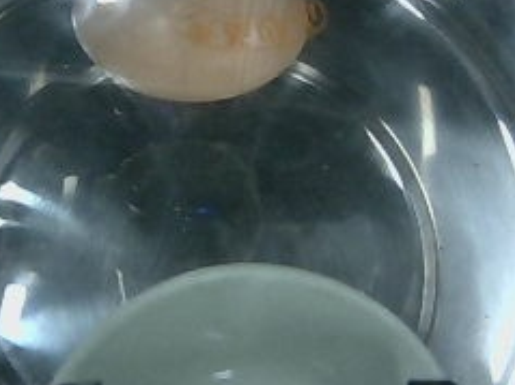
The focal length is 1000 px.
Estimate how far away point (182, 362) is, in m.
0.145
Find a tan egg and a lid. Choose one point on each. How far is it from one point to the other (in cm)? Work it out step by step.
Tan egg: pixel (210, 39), depth ≈ 25.4 cm
Lid: pixel (166, 18), depth ≈ 25.1 cm
Offset across the image ≈ 1.2 cm
Depth offset = 25.4 − 25.1 = 0.3 cm
Straight-line distance = √(offset across the image² + depth offset²) = √(1.2² + 0.3²) = 1.2 cm
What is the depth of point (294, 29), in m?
0.249
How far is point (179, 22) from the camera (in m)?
0.251
